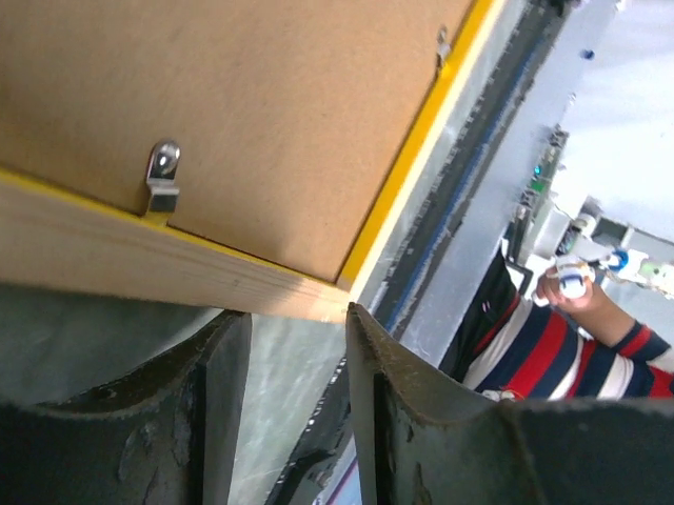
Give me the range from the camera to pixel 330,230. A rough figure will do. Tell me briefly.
20 cm from the camera.
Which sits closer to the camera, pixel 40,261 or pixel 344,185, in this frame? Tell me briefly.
The nearer one is pixel 40,261.
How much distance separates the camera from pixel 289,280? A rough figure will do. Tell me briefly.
Pixel 289,280 sits about 16 cm away.
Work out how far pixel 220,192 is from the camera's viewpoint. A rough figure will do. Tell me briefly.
Pixel 220,192 sits about 13 cm away.
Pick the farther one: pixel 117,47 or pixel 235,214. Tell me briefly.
pixel 235,214
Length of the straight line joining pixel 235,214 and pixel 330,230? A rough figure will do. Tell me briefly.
Estimated: 7 cm.
